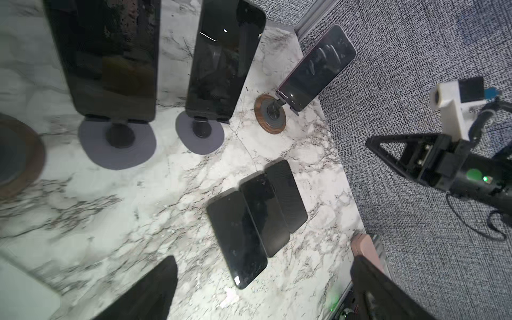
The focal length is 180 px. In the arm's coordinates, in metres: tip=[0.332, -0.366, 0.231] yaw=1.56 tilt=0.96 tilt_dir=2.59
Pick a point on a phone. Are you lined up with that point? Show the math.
Phone: at (228, 211)
Spot straight below the gripper: (172, 241)
Offset right in the image ≈ 0.082 m
Offset up in the image ≈ 0.042 m
Image right, in the arm's axes = (cos(yaw), sin(yaw)) = (cos(1.56), sin(1.56)) = (0.011, 1.000)
Image up, in the arm's axes = (-sin(yaw), cos(yaw)) = (-1.000, 0.011)
Move = offset right · image right + offset up · image up = 0.082 · (0.011, 1.000) + 0.042 · (-1.000, 0.011) = (-0.041, 0.082) m
Goal = tip + move = (0.332, -0.366) + (-0.041, 0.082) = (0.291, -0.284) m
Length of the move = √((-0.041)² + 0.082²) = 0.092 m
Lined up (within 0.02 m)? 0.092 ≥ 0.02, so no
